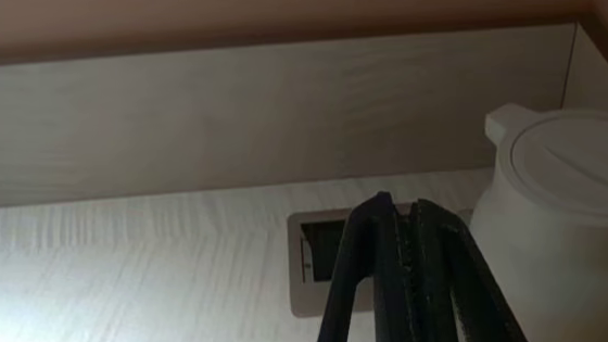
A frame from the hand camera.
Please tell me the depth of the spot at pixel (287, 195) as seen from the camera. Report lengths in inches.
Roughly 27.5 in
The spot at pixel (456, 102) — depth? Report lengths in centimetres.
Roughly 65.8 cm
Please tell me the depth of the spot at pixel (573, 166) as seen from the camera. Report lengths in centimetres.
Roughly 40.1 cm
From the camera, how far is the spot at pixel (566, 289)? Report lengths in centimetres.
Roughly 39.0 cm
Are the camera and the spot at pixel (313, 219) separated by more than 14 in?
Yes
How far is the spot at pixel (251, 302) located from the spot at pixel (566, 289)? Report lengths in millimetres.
Roughly 282 mm
